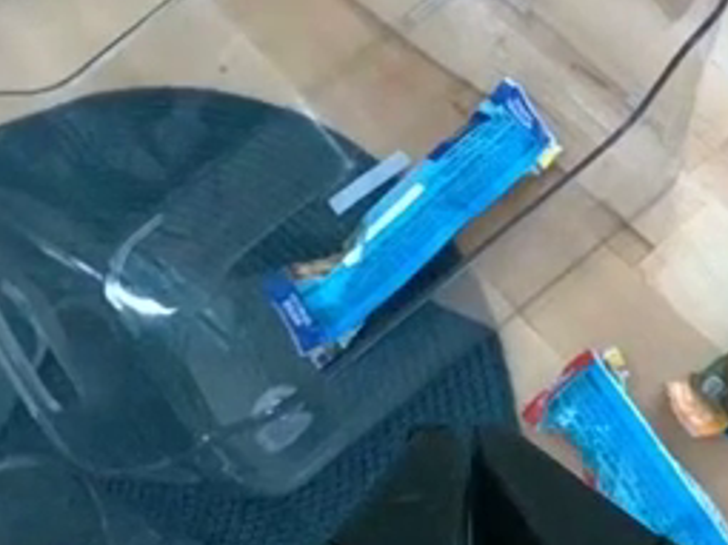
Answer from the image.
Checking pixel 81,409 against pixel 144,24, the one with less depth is pixel 81,409.
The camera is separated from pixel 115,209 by 0.436 m.
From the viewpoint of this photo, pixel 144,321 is 0.407 m away.
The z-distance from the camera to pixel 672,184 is 0.365 m.
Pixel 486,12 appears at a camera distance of 0.424 m.
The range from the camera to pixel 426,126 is 0.409 m.
